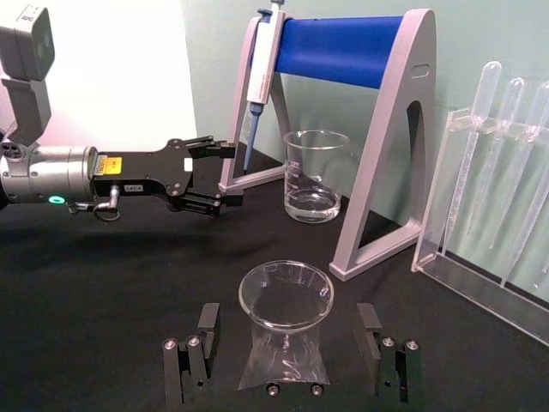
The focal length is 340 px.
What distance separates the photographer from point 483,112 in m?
0.309

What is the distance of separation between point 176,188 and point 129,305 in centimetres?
13.4

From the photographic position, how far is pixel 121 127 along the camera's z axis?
3.283ft

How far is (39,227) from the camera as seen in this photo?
0.491 metres

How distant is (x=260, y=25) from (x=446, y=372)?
448 millimetres

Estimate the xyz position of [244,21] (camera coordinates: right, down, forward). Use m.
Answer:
(-0.059, -0.384, 0.696)

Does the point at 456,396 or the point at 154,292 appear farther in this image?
the point at 154,292

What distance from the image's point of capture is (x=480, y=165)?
36.9 centimetres

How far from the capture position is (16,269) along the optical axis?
0.404m

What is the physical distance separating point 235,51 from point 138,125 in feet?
1.400

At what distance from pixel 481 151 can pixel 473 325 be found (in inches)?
7.12

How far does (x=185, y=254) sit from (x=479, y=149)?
361 mm

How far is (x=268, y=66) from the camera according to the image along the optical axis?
1.503ft

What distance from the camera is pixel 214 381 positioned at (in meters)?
0.277

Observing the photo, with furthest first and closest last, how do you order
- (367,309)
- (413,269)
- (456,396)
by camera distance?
(413,269) → (456,396) → (367,309)

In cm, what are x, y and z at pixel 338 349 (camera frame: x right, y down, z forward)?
(5.9, 13.0, 30.4)

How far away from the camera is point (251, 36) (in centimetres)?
47.8

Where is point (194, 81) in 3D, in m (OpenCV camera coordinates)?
(-0.236, -0.376, 1.014)

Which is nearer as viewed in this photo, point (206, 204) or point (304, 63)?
point (206, 204)

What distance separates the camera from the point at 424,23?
0.299 m

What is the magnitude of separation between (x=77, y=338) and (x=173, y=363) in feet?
0.800

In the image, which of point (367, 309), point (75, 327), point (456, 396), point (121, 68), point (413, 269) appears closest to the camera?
point (367, 309)

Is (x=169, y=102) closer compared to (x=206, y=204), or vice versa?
(x=206, y=204)
